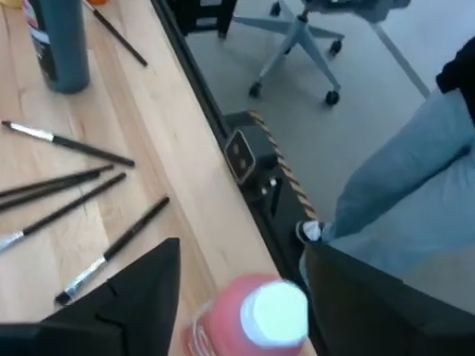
(1) Which object is closer to the gripper's fingertips, the black rail at (212, 114) or the pink paint bottle at (236, 334)?
Solution: The pink paint bottle.
(2) Tell me if the white cap at (279, 314) is on the left or right side of the fingertips as seen in the image.
Solution: Right.
(3) in the photo, does the black rail at (212, 114) have to go down or up to get to the white cap at (279, 314)?
Solution: Down.
(4) When the black rail at (212, 114) is the comparison point, does the white cap at (279, 314) sit closer to the camera or farther from it?
Solution: Closer.
